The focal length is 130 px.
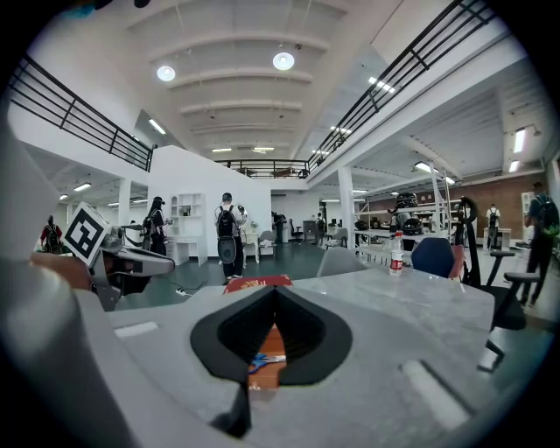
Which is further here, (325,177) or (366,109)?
(325,177)

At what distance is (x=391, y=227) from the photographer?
2.134 meters

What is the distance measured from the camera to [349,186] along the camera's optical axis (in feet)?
9.927

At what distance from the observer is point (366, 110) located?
2.063 meters

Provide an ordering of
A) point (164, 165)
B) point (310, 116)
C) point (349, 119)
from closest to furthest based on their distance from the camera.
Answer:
point (349, 119) < point (164, 165) < point (310, 116)

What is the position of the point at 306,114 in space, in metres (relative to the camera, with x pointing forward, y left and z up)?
(4.719, -1.236, 4.590)

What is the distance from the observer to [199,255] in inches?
116.60

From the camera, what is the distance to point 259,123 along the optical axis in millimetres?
5790

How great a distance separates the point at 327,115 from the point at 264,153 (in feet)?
14.900

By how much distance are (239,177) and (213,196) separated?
0.893 meters

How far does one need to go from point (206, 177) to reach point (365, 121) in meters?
4.251

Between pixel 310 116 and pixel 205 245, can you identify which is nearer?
pixel 205 245

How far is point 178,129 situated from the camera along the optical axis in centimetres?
471.3

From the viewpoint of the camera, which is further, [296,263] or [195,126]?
[195,126]

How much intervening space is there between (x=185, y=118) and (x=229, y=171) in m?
4.798

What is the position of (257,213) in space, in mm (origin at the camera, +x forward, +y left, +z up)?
(3678, 566, 200)

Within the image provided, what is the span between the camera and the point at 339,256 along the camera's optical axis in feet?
3.395

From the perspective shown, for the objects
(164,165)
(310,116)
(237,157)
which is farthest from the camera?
(237,157)

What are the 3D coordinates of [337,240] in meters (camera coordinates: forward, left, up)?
(2.798, -1.327, -0.428)

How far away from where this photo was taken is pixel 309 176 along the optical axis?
16.172 feet

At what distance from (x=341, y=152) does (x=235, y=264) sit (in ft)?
11.324

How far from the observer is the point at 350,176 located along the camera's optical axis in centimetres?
304.7

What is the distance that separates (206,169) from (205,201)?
942 millimetres
